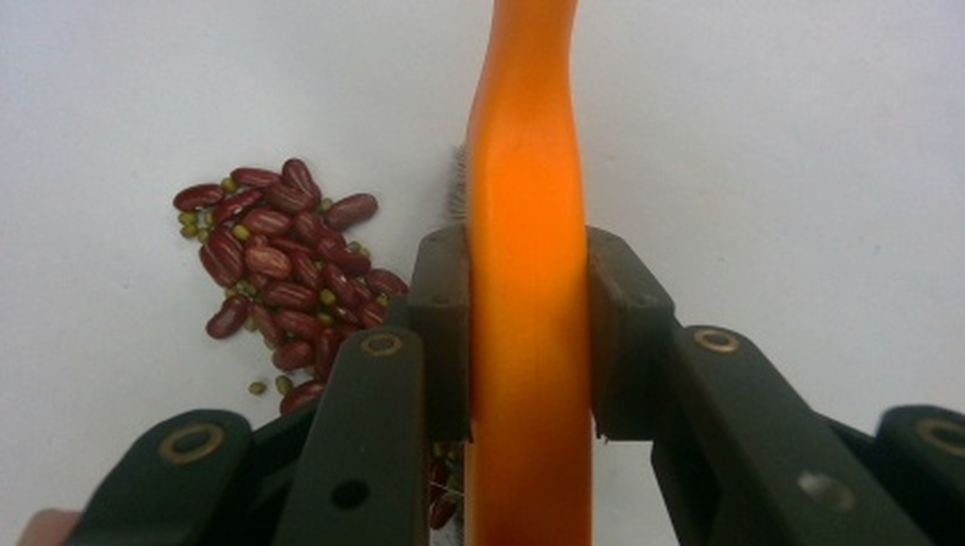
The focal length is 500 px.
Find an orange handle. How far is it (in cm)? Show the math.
Position in the image: (526, 453)
Endpoints: (472, 273), (583, 273)
Size in pixels = 583 - 472 = 111 px
Physical size: about 1.9 cm
Distance from the camera = focal length * physical size / size in pixels = 500 * 1.9 / 111 = 8.6 cm
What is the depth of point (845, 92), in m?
0.190
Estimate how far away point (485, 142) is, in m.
0.077
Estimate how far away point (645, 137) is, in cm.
17.6
